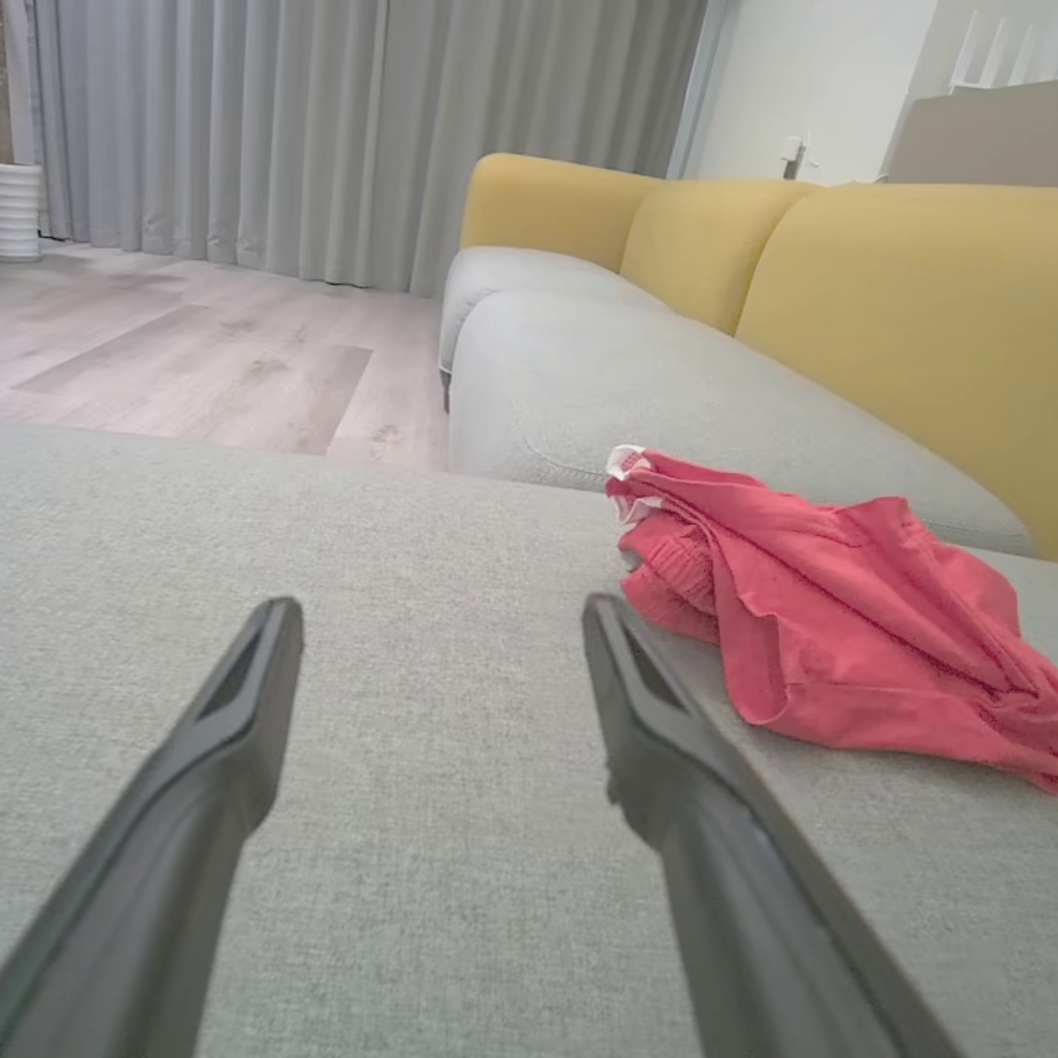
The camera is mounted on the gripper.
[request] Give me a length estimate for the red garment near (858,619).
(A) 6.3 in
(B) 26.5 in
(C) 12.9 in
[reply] A
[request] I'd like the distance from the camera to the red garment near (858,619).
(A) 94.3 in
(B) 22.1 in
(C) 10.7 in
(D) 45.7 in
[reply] C
